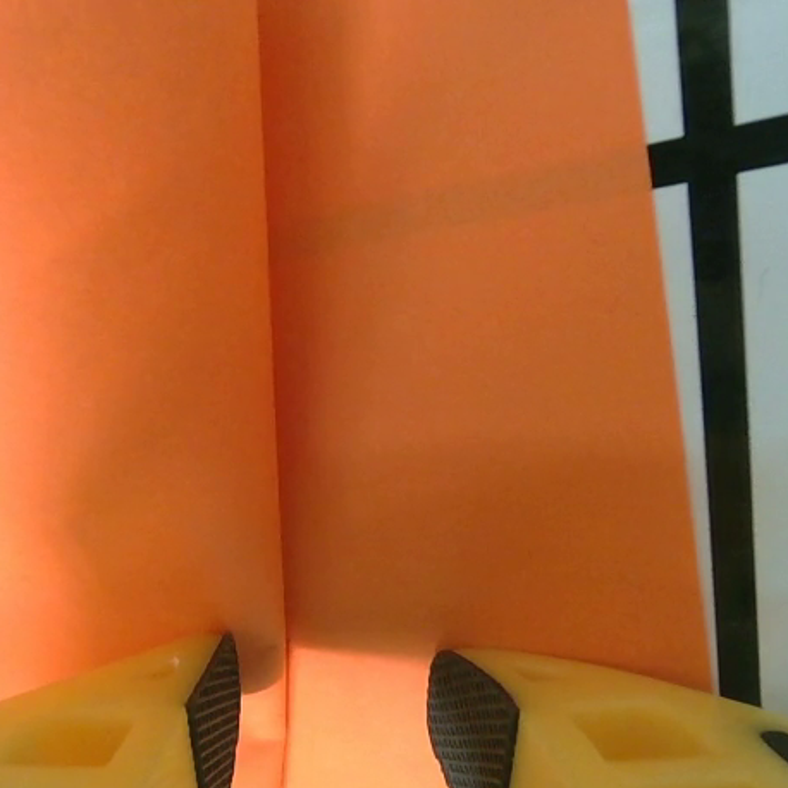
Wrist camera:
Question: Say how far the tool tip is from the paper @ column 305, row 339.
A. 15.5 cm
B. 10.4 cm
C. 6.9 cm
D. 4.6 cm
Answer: D.

